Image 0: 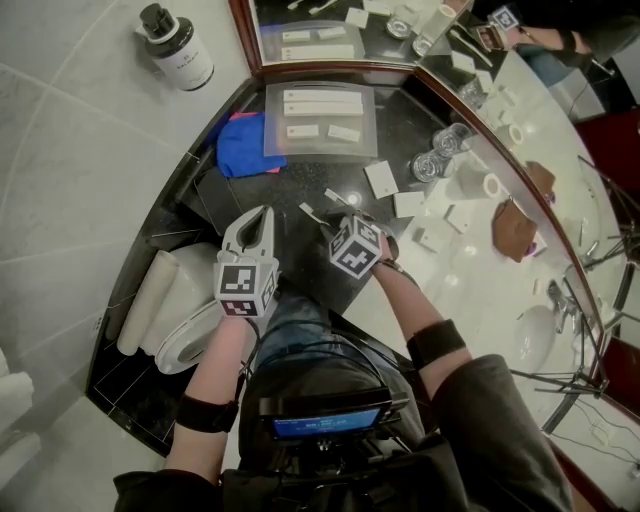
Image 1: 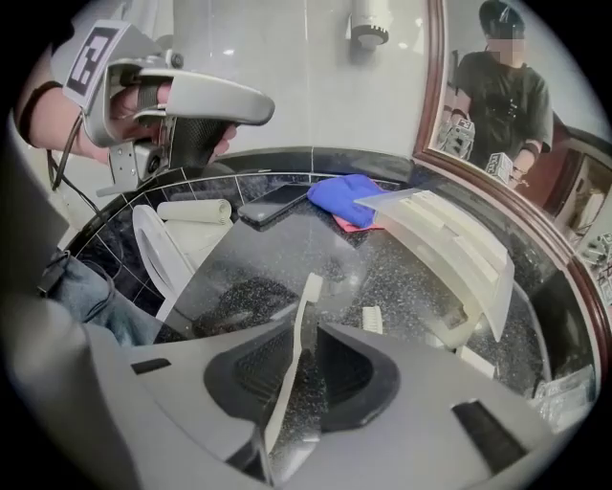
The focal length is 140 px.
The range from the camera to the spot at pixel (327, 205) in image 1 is 0.253 m.
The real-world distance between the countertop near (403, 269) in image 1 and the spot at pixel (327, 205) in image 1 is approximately 0.162 m.
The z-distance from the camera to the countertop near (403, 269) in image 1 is 0.172 m.
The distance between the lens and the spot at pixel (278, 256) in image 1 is 0.194 m.
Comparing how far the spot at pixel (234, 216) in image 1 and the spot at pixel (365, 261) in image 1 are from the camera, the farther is the spot at pixel (234, 216) in image 1.
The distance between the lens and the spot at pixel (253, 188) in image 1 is 0.403 m.
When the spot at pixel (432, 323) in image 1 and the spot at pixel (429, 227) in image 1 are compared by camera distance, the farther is the spot at pixel (429, 227) in image 1.
